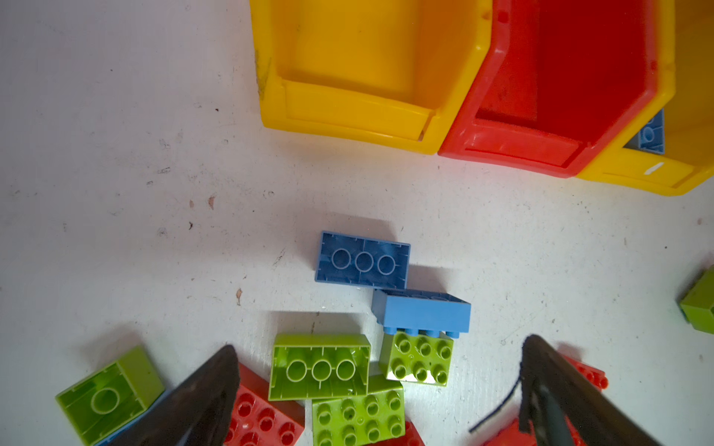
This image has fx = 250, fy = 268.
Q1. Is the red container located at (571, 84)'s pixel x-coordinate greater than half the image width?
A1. Yes

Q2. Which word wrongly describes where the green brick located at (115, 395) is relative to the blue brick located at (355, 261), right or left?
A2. Right

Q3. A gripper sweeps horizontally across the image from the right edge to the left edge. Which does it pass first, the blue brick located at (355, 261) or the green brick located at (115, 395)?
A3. The blue brick

